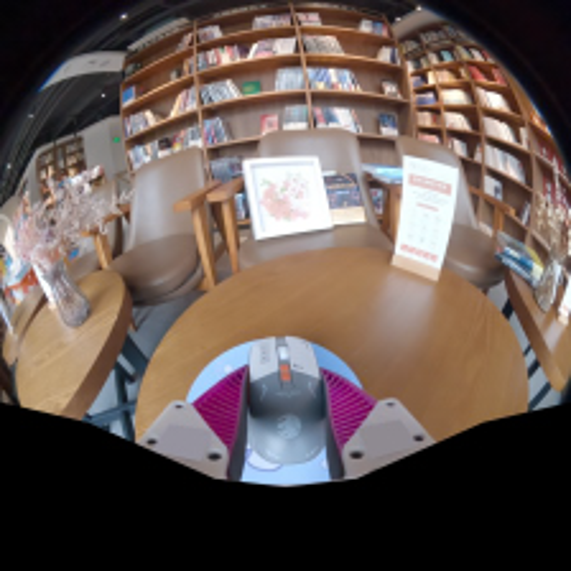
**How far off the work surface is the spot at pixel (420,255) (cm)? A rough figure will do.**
3 cm.

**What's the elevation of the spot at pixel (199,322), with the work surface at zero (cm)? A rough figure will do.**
0 cm.

